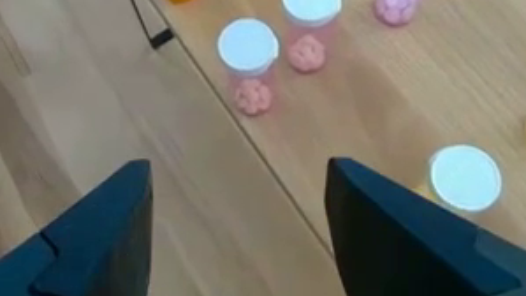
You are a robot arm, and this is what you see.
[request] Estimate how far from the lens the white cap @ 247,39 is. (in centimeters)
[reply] approximately 26.1 centimeters
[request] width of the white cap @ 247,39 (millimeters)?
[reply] approximately 27 millimeters
